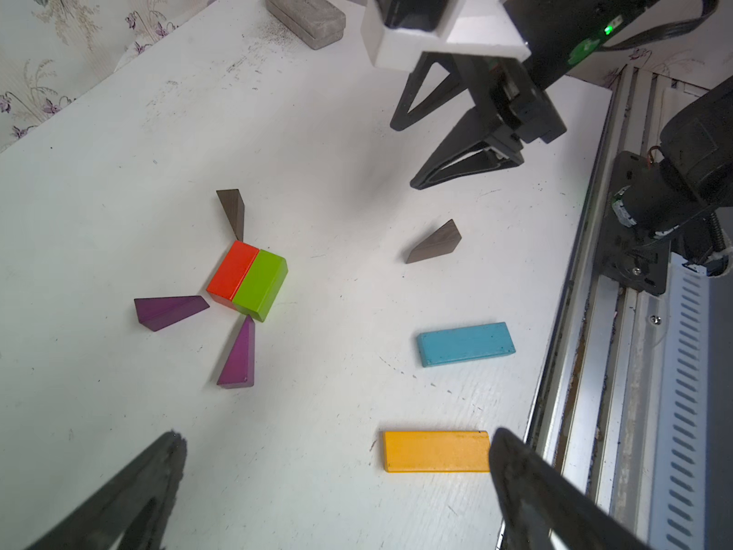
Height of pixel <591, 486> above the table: 0 millimeters.
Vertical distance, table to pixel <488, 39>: 221 millimeters.
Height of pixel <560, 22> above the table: 215 millimeters.
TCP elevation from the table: 202 millimeters.
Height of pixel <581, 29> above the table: 216 millimeters.
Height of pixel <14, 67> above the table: 47 millimeters.
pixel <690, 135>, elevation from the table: 109 millimeters.
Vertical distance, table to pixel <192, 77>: 0 millimeters.
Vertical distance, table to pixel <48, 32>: 56 millimeters.
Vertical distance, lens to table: 310 millimeters.
